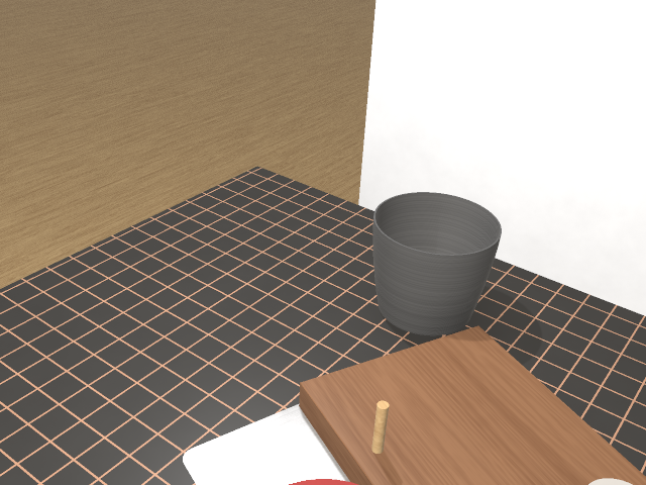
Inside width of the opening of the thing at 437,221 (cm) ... 10.2
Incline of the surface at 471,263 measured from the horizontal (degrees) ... 87
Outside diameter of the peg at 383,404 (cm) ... 0.7
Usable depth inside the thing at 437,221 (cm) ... 7.9
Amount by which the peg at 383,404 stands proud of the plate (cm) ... 3.9
